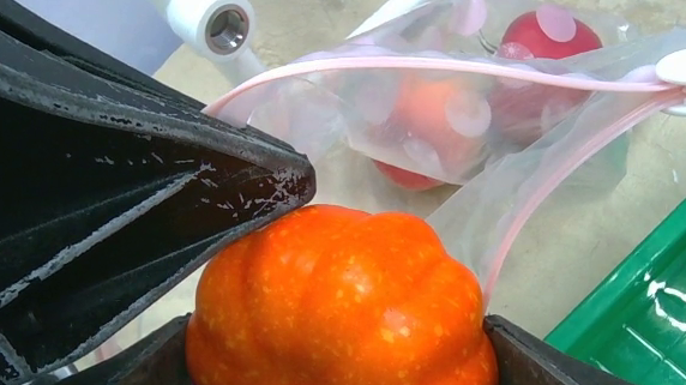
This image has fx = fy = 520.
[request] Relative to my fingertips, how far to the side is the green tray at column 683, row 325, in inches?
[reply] My estimate is 8 in right.
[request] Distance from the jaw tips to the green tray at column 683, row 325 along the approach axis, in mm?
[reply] Still 85 mm.
